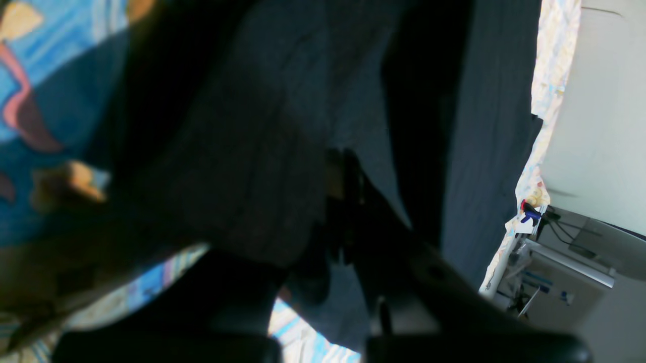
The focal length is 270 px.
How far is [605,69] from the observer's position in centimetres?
66.3

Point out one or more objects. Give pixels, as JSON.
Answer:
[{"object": "T-shirt", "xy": [262, 152]}]

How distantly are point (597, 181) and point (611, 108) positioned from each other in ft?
0.759

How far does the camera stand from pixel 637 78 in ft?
2.078

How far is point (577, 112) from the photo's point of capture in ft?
2.462

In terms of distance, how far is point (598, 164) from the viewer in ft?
2.561

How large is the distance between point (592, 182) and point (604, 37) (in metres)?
0.418

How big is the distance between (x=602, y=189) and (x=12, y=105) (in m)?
1.161

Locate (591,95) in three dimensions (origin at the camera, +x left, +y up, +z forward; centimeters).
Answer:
(-69.1, 23.5, 70.9)

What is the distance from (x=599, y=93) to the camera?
69.5cm

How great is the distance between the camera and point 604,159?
2.500ft

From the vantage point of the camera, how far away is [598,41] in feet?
2.113

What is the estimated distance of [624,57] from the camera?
2.067 ft

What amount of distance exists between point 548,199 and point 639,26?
0.553 meters

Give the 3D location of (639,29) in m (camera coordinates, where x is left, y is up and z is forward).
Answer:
(-0.692, 0.345, 0.590)
